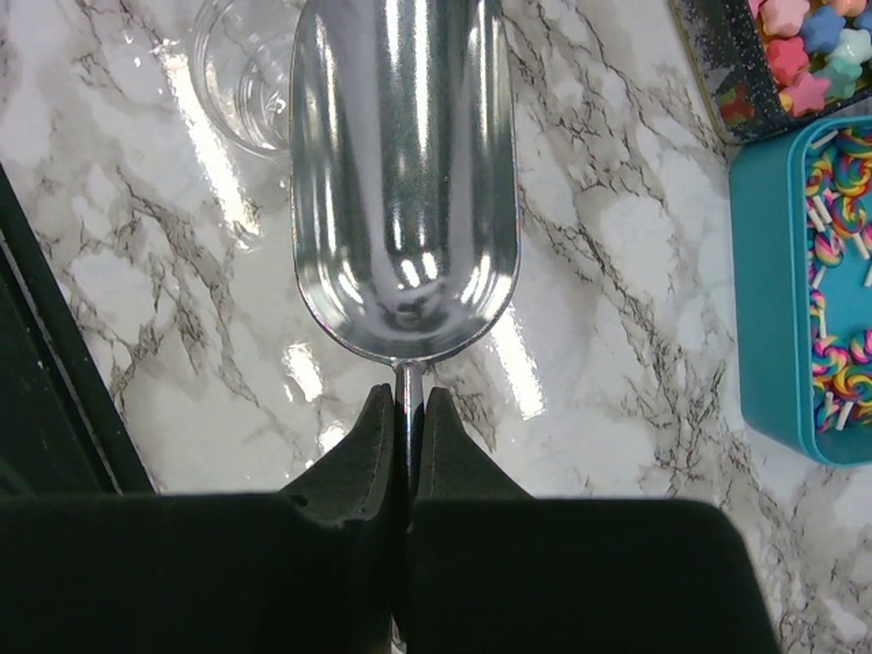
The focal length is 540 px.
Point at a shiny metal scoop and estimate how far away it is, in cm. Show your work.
Position in the image: (406, 230)
Endpoints: (295, 249), (518, 246)
Span in the image = √((518 - 295)² + (249 - 246)²) = 223 px
Real span ≈ 5.5 cm
Depth = focal length × real span / span in the image = 540 × 5.5 / 223 = 13.3 cm
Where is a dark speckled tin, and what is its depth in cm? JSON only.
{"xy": [718, 30], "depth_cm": 27.5}
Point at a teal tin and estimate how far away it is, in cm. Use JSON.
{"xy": [767, 176], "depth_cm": 28.4}
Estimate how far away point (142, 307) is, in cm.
31.6
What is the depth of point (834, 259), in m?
0.309
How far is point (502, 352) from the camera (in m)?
0.328
